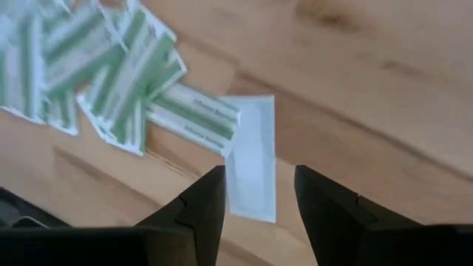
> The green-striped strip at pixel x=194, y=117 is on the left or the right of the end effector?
left
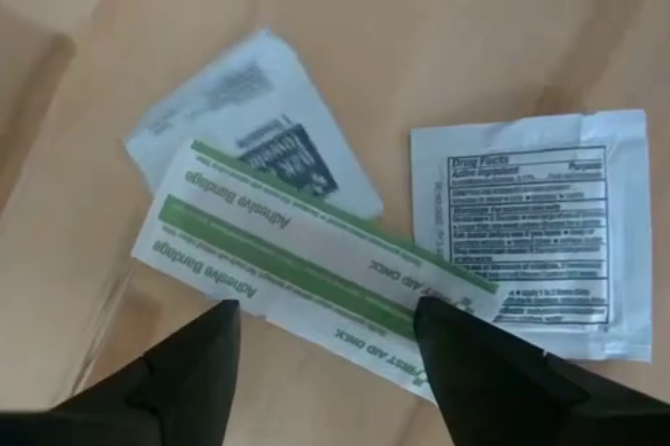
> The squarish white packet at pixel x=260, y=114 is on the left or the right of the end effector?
left
